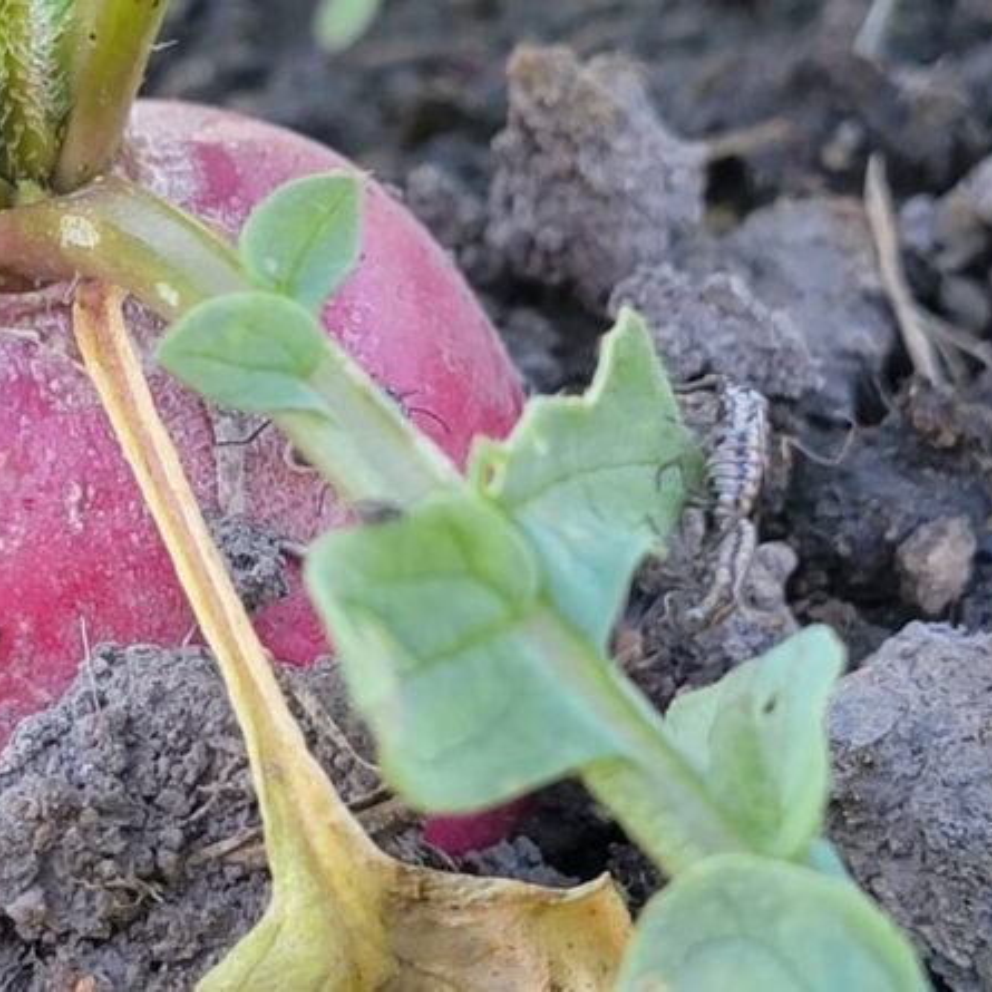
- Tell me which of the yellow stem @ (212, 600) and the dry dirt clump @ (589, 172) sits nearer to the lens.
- The yellow stem.
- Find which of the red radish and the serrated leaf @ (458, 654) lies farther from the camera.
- The red radish.
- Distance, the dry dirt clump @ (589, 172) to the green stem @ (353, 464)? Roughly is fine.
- About 7 cm.
